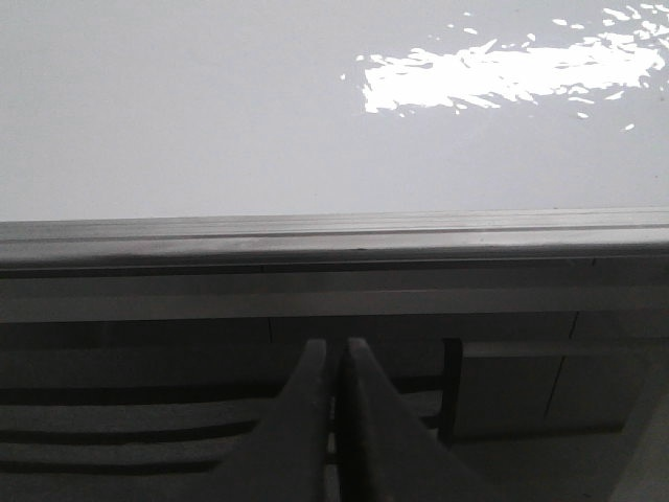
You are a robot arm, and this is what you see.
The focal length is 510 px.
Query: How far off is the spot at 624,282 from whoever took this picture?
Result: Around 261mm
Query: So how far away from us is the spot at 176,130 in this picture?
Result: Around 255mm
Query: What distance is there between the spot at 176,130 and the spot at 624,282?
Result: Around 236mm
